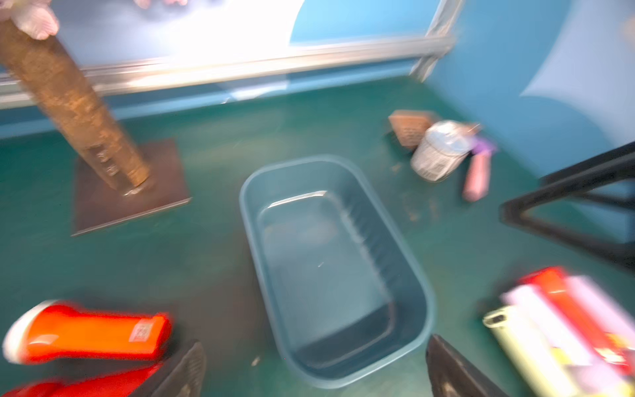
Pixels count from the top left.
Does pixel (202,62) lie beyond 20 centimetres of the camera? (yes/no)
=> yes
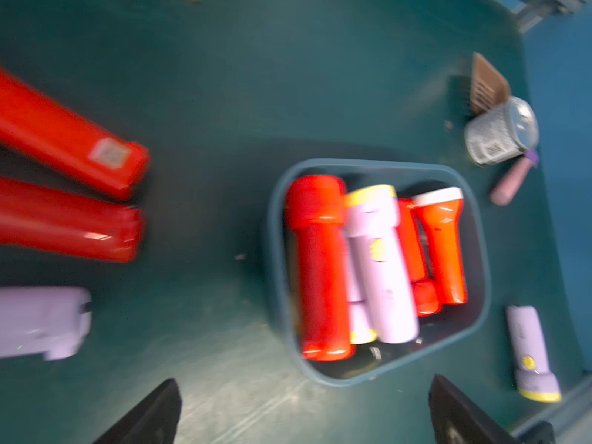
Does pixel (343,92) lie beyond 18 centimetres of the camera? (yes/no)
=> yes
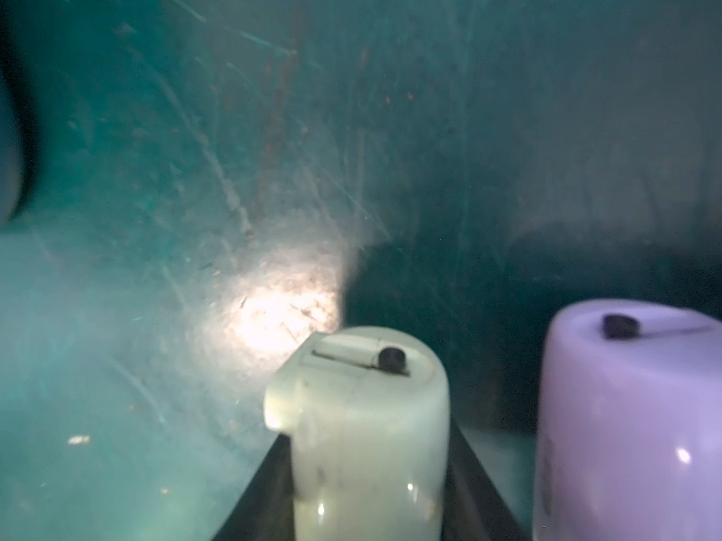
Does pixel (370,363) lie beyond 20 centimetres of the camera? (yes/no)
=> no
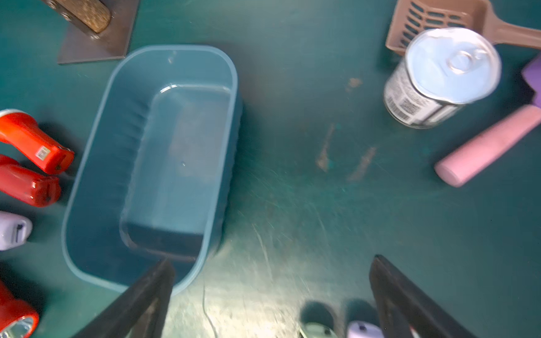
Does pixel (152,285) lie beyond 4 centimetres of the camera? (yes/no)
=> yes
